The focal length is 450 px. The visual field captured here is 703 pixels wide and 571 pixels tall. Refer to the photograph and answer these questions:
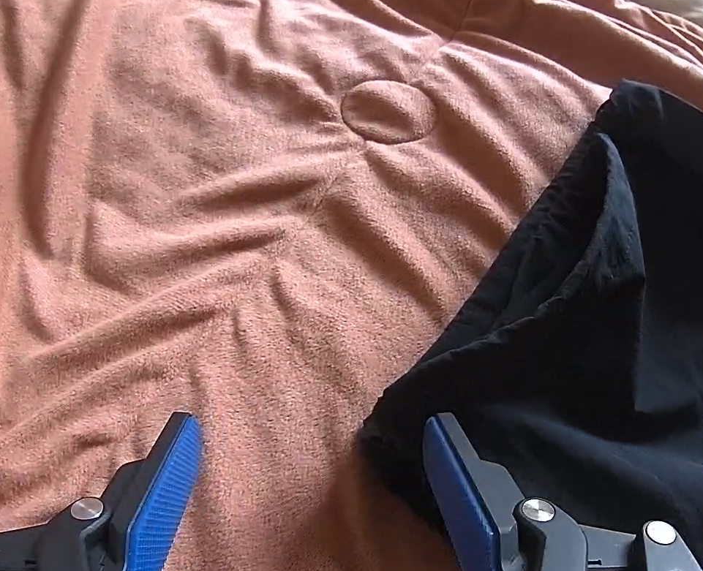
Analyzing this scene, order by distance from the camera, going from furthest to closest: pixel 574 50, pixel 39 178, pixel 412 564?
pixel 574 50 > pixel 39 178 > pixel 412 564

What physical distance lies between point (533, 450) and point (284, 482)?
0.083m

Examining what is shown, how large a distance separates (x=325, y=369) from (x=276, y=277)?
0.049m

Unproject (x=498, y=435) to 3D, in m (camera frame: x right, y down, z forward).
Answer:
(0.046, 0.046, 0.130)

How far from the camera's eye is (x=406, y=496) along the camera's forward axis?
0.136 m

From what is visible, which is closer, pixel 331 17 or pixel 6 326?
pixel 6 326

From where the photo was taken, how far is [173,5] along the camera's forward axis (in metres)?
0.259

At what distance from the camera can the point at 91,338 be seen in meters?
0.167

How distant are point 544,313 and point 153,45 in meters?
0.274

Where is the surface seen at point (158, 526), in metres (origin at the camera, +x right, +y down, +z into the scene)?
(-0.037, 0.048, 0.074)

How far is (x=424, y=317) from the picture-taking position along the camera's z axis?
0.181 metres

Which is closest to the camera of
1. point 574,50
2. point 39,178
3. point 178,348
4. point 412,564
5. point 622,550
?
point 622,550

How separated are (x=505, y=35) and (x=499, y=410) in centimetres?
28.3

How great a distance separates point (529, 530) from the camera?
0.227 ft

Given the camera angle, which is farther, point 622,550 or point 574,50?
point 574,50

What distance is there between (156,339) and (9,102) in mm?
191

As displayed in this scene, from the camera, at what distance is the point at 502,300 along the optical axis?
182 mm

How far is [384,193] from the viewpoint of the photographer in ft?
0.713

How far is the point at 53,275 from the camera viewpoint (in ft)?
0.633

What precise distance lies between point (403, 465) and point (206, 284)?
0.364ft

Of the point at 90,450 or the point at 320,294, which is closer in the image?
the point at 90,450

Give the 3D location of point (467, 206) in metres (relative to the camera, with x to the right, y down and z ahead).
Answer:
(0.055, -0.037, 0.207)

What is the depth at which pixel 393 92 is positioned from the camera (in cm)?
24.9
